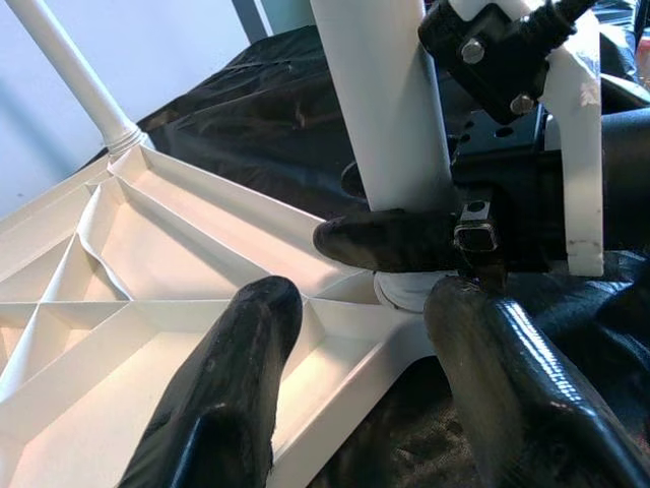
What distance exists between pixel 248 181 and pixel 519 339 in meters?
0.32

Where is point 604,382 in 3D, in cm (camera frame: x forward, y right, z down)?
(14.9, 9.9, 5.0)

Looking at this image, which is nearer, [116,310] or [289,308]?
[289,308]

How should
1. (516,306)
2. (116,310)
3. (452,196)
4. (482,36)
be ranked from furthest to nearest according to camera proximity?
(116,310) → (452,196) → (482,36) → (516,306)

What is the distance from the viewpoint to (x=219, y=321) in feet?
0.26

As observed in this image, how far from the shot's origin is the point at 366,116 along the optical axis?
0.461 ft

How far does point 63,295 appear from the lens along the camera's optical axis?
0.887 ft

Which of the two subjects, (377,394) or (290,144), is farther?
(290,144)

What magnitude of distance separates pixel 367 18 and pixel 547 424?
4.36 inches

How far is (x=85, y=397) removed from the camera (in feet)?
0.73

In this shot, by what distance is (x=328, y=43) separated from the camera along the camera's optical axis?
0.13 meters

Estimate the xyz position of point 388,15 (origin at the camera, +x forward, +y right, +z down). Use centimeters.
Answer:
(11.9, 1.7, -6.5)

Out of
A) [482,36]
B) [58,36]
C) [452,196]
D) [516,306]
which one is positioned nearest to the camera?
[516,306]

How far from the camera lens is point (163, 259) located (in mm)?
300

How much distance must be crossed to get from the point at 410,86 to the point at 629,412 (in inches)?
5.13

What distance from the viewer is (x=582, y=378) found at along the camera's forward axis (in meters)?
0.06

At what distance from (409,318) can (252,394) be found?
0.11 metres

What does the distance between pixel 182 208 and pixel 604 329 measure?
303 mm

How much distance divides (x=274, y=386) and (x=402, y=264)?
86 mm

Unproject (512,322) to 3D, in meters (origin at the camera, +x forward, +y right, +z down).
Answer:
(0.070, 0.031, 0.013)

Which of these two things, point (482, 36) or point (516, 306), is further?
point (482, 36)

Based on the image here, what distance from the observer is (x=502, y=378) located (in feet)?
0.21

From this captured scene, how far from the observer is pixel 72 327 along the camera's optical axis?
10.22 inches
